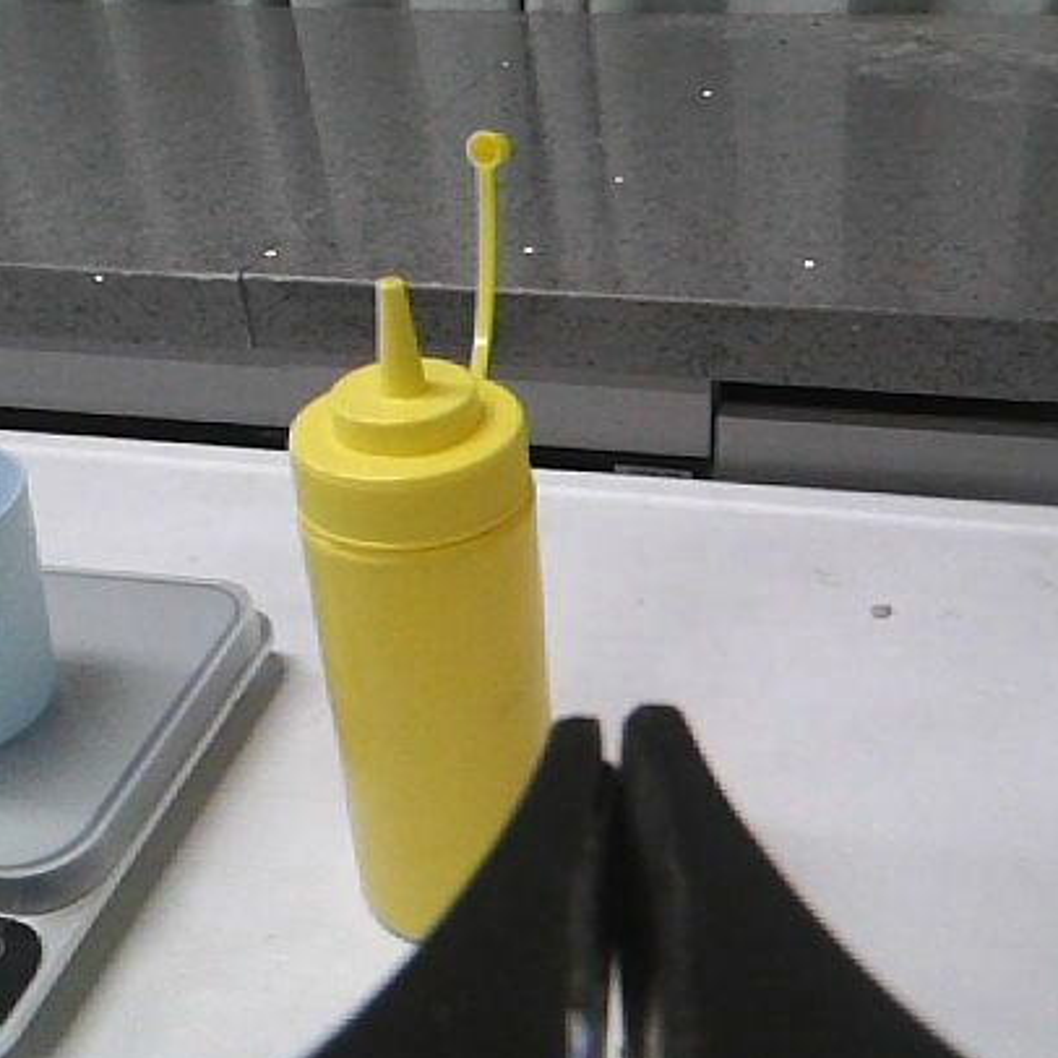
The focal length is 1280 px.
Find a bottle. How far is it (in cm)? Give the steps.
Location: (410, 452)
Opposite edges: (317, 620), (539, 588)
Size in pixels = sqrt((539 - 317)**2 + (620 - 588)**2) = 224 px
Actual size ~ 5.9 cm
Depth = focal length * actual size / size in pixels = 1280 * 5.9 / 224 = 33.7 cm
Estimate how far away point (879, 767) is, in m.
0.448
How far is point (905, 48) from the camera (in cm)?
96.6
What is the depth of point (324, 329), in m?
0.608
